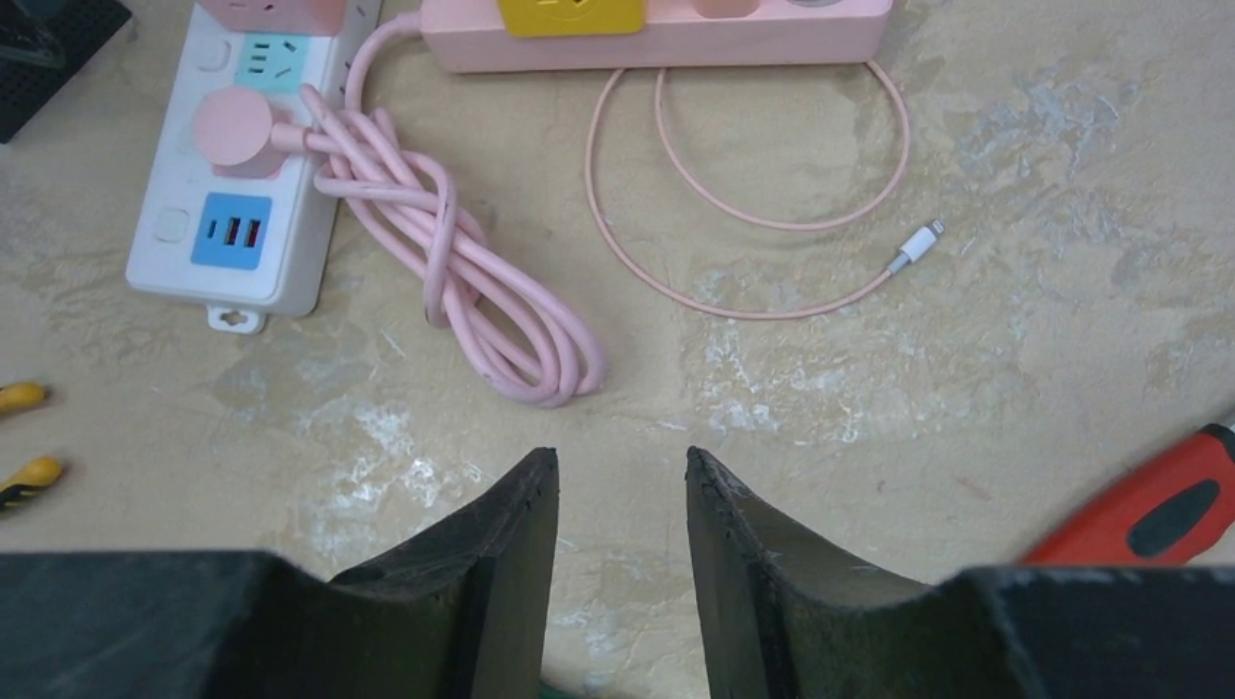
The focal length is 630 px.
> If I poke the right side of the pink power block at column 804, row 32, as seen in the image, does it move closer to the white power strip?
yes
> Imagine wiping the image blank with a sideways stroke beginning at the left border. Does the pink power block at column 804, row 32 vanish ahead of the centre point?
no
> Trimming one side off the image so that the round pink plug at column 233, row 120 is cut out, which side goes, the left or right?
left
